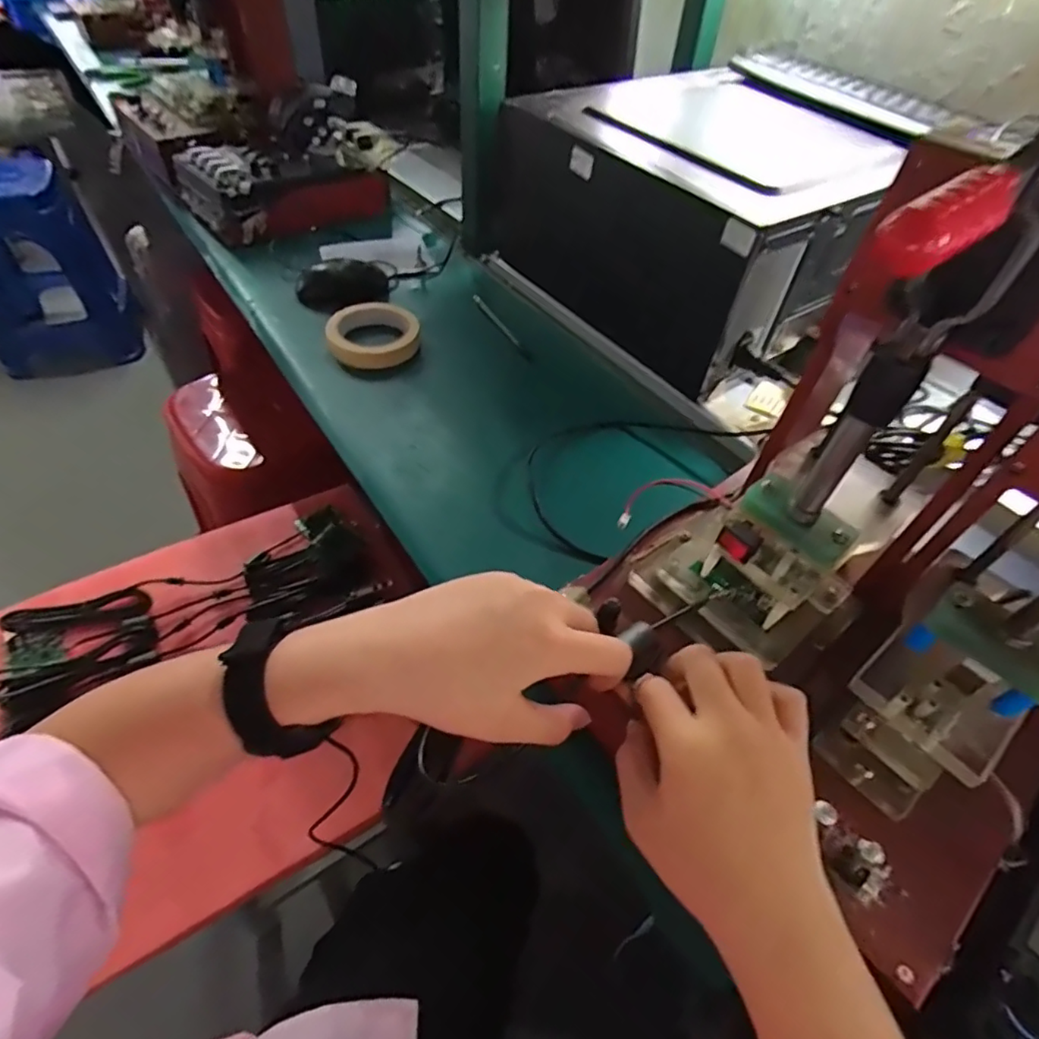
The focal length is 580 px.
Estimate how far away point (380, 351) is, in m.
0.655
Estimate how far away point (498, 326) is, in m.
0.707
